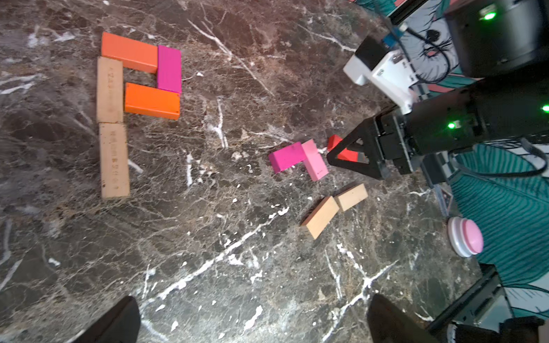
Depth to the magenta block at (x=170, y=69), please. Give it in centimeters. Close to 28.9 cm.
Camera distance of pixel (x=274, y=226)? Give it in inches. It's roughly 13.1 in from the lens.
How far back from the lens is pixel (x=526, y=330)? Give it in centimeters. Estimated at 40.1 cm.
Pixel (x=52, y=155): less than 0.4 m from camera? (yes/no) yes
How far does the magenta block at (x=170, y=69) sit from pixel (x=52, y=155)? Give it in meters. Approximately 0.158 m.
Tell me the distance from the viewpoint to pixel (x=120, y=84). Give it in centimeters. I'd estimate 24.9 cm.
